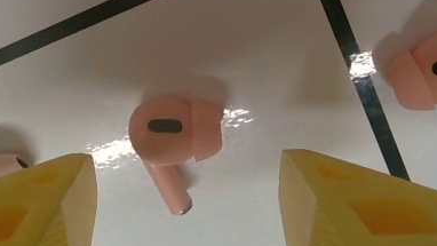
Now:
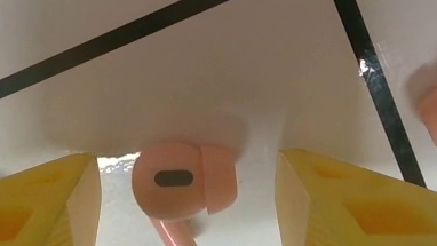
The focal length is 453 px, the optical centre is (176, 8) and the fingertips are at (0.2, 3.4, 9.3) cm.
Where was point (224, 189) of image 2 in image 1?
[210, 140]
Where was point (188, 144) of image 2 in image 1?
[179, 100]
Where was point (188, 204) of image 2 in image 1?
[177, 151]
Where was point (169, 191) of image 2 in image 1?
[161, 137]
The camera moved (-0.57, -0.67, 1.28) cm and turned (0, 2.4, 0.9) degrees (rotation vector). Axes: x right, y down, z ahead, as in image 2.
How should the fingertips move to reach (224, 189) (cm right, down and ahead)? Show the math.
In image 1: (210, 140)
Lens distortion: small
Without the rotation = (210, 140) rotated by (0, -2.4, -0.9) degrees = (193, 139)
Shift in y = 139 - 189 = -50 px
Pixels from centre = 139 - 8 = 131 px
Depth = (focal length * move down - pixels from centre * move ahead) / shift = (453 * (-0.67) - 131 * 1.28) / (-50) = (-303.51 - 167.68) / (-50) = -471.19 / (-50) = 9.4 cm
Right of the camera = (x - centre x) * depth / focal length = (224 - 176) * 9.4 / 453 = 1.0 cm
Down from the camera = (y - centre y) * depth / focal length = (189 - 8) * 9.4 / 453 = 3.8 cm
Offset = (right, down, depth) - fingertips = (1.0, 3.8, 9.4) - (0.2, 3.4, 9.3) = (0.8, 0.4, 0.1) cm
Would closing now pinch that exact spot? yes
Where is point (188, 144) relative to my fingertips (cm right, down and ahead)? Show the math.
In image 1: (179, 100)
Lens distortion: small
Without the rotation = (179, 100) rotated by (0, -2.4, -0.9) degrees = (161, 100)
Shift in y = 100 - 144 = -44 px
Pixels from centre = 100 - 8 = 92 px
Depth = (focal length * move down - pixels from centre * move ahead) / shift = (453 * (-0.67) - 92 * 1.28) / (-44) = (-303.51 - 117.76) / (-44) = -421.27 / (-44) = 9.6 cm
Right of the camera = (x - centre x) * depth / focal length = (188 - 176) * 9.6 / 453 = 0.3 cm
Down from the camera = (y - centre y) * depth / focal length = (144 - 8) * 9.6 / 453 = 2.9 cm
Offset = (right, down, depth) - fingertips = (0.3, 2.9, 9.6) - (0.2, 3.4, 9.3) = (0.1, -0.5, 0.3) cm
Would closing now pinch that exact spot? yes
